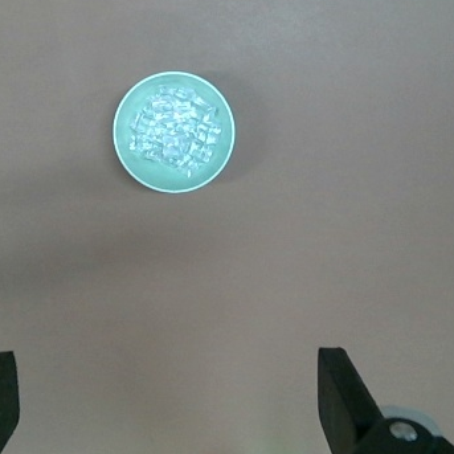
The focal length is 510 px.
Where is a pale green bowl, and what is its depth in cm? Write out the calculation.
Location: (152, 174)
Opposite edges: (114, 132), (234, 132)
Size in the image = 234 - 114 = 120 px
True size: about 13.5 cm
Distance = focal length * true size / size in the image = 510 * 13.5 / 120 = 57.4 cm
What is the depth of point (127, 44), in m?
0.599
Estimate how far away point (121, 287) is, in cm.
65.2
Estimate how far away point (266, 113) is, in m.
0.615
